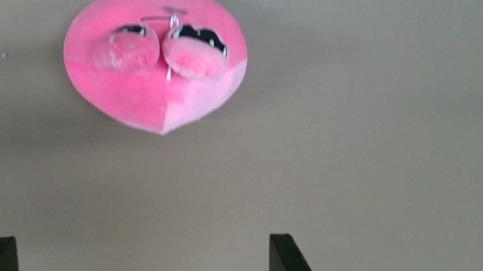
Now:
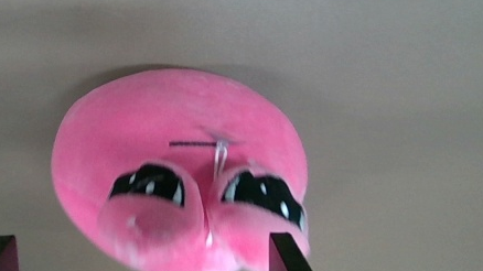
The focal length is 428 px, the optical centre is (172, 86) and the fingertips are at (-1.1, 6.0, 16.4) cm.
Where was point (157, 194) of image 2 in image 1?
[128, 31]
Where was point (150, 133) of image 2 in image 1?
[128, 14]
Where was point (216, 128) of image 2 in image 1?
[172, 7]
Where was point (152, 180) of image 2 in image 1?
[126, 27]
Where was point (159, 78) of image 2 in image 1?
out of view
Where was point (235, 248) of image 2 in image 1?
[178, 62]
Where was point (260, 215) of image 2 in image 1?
[194, 42]
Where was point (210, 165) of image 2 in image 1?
[167, 29]
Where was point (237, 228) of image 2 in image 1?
[180, 50]
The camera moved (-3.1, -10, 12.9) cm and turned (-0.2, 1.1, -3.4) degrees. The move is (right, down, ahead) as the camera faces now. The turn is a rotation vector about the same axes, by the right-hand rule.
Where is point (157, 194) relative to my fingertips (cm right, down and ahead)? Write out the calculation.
Match in image 1: (128, 31)
Lens distortion: small
With the camera's turn undone = (128, 31) rotated by (0.2, -1.1, 3.4) degrees = (123, 27)
Parallax in y = 27 - 194 = -167 px
Pixels from centre = 27 - 86 = -59 px
Depth = (focal length * move down - pixels from centre * move ahead) / parallax = (428 * (-10) - (-59) * 12.9) / (-167) = (-4280 - (-761.1)) / (-167) = -3518.9 / (-167) = 21.1 cm
Right of the camera = (x - centre x) * depth / focal length = (157 - 172) * 21.1 / 428 = -0.7 cm
Down from the camera = (y - centre y) * depth / focal length = (194 - 86) * 21.1 / 428 = 5.3 cm
From the fingertips = (right, down, depth) - fingertips = (-0.7, 5.3, 21.1) - (-1.1, 6.0, 16.4) = (0.4, -0.7, 4.7) cm
Would the fingertips close on that exact spot? no
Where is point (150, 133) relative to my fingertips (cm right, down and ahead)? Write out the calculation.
Match in image 1: (128, 14)
Lens distortion: small
With the camera's turn undone = (128, 14) rotated by (0.2, -1.1, 3.4) degrees = (124, 10)
Parallax in y = 10 - 133 = -123 px
Pixels from centre = 10 - 86 = -76 px
Depth = (focal length * move down - pixels from centre * move ahead) / parallax = (428 * (-10) - (-76) * 12.9) / (-123) = (-4280 - (-980.4)) / (-123) = -3299.6 / (-123) = 26.8 cm
Right of the camera = (x - centre x) * depth / focal length = (150 - 172) * 26.8 / 428 = -1.4 cm
Down from the camera = (y - centre y) * depth / focal length = (133 - 86) * 26.8 / 428 = 2.9 cm
From the fingertips = (right, down, depth) - fingertips = (-1.4, 2.9, 26.8) - (-1.1, 6.0, 16.4) = (-0.3, -3.1, 10.4) cm
Would the fingertips close on that exact spot? no
